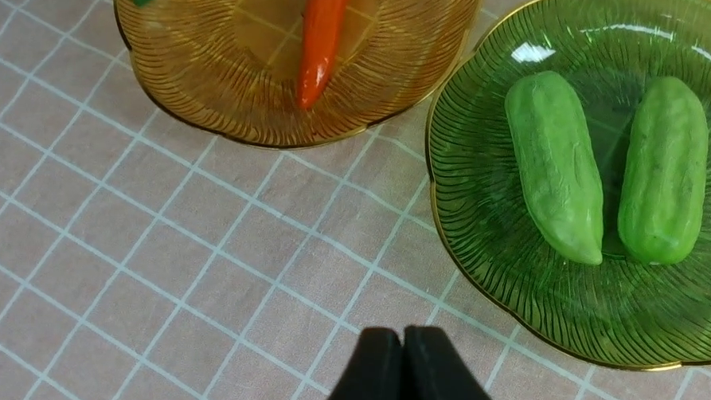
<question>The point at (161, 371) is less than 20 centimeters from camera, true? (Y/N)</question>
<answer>N</answer>
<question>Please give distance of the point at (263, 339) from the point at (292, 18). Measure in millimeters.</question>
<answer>231 millimeters</answer>
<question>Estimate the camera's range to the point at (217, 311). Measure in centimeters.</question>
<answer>45.5 centimeters</answer>
